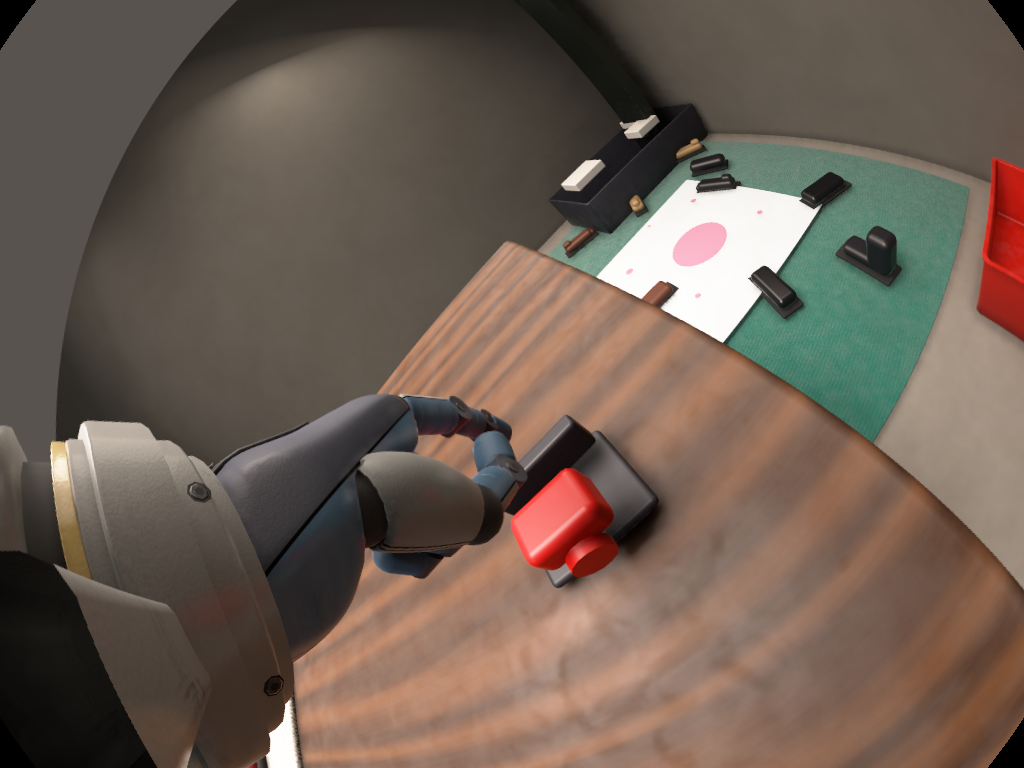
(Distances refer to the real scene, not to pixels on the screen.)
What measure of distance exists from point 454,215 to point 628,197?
0.948m

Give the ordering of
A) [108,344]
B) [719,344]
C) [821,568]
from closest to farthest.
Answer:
[821,568], [719,344], [108,344]

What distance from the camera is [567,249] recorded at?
1.803 metres

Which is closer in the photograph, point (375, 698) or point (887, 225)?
point (375, 698)

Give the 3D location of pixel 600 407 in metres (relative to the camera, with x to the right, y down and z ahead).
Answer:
(0.066, 0.018, 0.271)

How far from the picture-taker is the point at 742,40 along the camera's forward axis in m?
0.833

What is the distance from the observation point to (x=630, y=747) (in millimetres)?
121

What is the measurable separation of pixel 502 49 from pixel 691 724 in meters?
2.457

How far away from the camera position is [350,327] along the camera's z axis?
2003 millimetres

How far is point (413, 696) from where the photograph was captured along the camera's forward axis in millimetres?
230

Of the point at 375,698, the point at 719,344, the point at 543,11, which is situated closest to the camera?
the point at 719,344

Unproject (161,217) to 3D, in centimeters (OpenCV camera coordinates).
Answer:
(-195.6, -92.9, 123.4)

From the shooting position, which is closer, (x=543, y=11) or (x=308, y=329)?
(x=543, y=11)

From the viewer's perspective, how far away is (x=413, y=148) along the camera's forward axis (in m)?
1.636

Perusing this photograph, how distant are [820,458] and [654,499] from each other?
0.098m

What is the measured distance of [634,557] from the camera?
191mm

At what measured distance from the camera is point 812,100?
2.719 feet

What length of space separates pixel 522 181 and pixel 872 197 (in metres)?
1.776

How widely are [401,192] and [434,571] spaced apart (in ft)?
6.382

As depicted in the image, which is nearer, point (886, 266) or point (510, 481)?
point (510, 481)

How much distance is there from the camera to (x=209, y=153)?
47.50 inches

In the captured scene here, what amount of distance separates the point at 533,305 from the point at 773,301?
0.880 meters

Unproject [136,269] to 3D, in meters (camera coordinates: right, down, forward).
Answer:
(-2.209, -0.674, 1.279)
